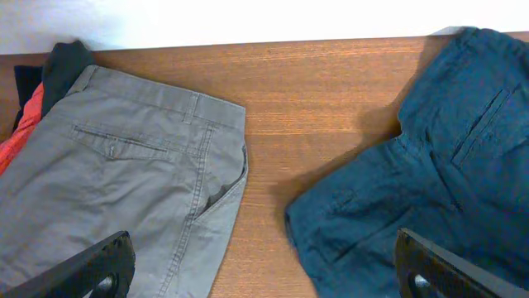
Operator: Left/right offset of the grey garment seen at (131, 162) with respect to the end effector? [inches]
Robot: 7.3 in to the left
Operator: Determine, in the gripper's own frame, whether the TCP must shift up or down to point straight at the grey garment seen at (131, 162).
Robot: Down
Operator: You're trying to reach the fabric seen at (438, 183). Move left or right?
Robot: Right
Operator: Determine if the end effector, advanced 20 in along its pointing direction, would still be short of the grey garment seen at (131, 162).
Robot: Nope
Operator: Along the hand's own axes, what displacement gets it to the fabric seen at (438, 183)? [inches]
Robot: 9.5 in to the right, then 5.3 in down, then 9.6 in forward
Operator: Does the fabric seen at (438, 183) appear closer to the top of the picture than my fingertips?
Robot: Yep
